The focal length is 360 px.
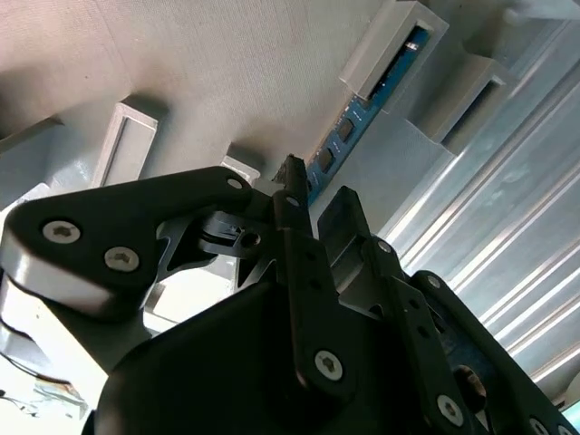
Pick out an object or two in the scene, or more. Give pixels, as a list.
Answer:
- holder (242, 166)

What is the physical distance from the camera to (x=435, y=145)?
16.9cm

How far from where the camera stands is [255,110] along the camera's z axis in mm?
157

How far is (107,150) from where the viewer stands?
15.3 centimetres

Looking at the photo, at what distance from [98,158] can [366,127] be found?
123mm

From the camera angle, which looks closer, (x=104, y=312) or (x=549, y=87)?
(x=104, y=312)

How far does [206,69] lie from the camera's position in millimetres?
148

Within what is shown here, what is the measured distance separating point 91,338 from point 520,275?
0.237 metres

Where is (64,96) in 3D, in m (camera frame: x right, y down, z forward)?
(-0.096, -0.051, 0.152)

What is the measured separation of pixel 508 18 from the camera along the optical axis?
14.3 centimetres

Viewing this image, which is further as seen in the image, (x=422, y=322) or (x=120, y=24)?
(x=120, y=24)

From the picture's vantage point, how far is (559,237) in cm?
20.6

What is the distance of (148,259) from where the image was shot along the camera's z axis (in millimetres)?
75

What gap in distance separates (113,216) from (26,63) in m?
0.112

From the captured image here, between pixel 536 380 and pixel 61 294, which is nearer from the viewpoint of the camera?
pixel 61 294

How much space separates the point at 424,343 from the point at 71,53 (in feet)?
0.540

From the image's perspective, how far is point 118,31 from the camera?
0.140m

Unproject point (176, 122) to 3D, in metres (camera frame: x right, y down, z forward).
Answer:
(-0.050, -0.041, 0.159)
